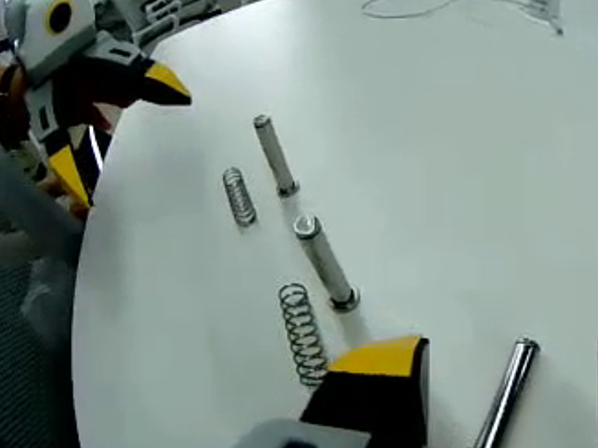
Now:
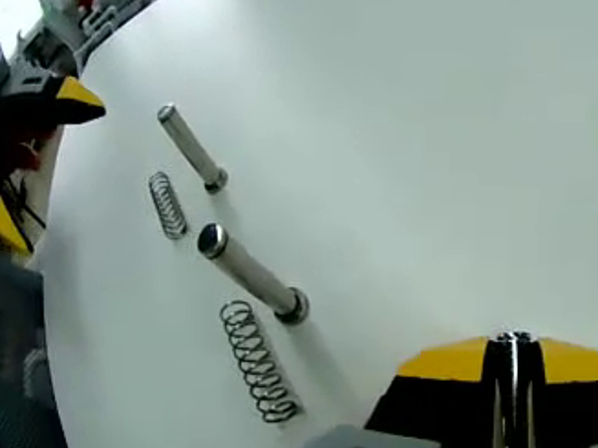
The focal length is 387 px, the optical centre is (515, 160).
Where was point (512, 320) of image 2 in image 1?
[526, 337]
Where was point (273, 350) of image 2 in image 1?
[319, 329]
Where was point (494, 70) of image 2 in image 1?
[540, 143]
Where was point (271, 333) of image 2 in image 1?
[319, 316]
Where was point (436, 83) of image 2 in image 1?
[490, 146]
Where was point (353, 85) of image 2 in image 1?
[420, 134]
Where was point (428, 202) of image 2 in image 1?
[473, 238]
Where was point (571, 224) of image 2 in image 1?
[584, 272]
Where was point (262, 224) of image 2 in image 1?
[328, 230]
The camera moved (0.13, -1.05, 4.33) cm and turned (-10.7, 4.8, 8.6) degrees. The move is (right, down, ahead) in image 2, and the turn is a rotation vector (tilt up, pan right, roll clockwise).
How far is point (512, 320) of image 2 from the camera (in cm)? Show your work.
Match in image 1: (526, 337)
Lens distortion: too large to triangulate
Depth by eye: about 13.5 cm
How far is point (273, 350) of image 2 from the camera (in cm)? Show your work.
Match in image 1: (319, 329)
Lens distortion: too large to triangulate
Depth by eye: about 12.0 cm
